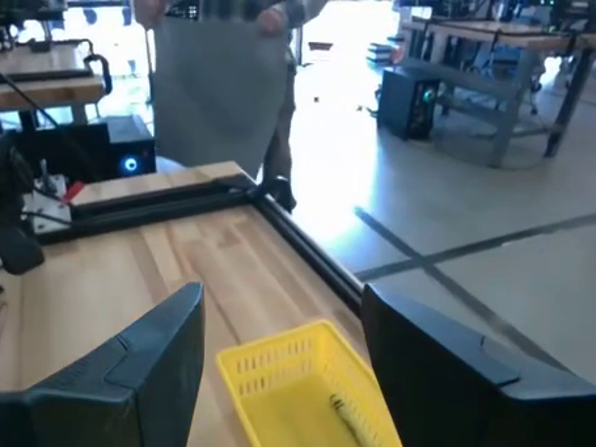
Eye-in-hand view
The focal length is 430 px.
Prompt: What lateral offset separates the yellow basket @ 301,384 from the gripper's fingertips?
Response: right 3.5 centimetres

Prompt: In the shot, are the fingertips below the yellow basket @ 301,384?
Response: no

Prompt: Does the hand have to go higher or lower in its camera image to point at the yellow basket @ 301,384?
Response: down

